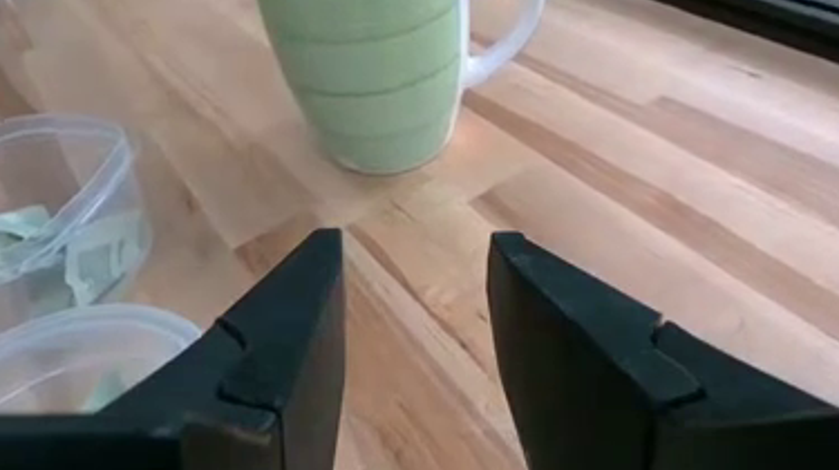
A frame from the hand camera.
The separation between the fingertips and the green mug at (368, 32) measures 0.18 meters.
